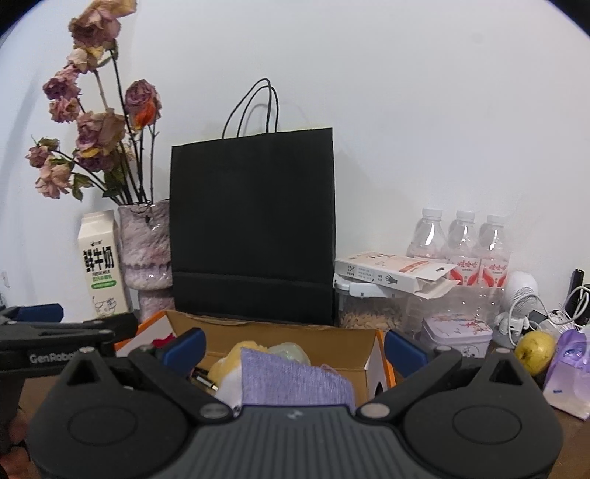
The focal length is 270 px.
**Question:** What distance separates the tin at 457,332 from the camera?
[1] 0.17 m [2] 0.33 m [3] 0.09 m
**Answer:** 2

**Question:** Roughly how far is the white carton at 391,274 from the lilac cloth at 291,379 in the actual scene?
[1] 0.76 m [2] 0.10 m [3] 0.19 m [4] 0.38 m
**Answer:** 3

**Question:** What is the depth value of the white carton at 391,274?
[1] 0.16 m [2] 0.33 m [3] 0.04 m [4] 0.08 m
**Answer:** 2

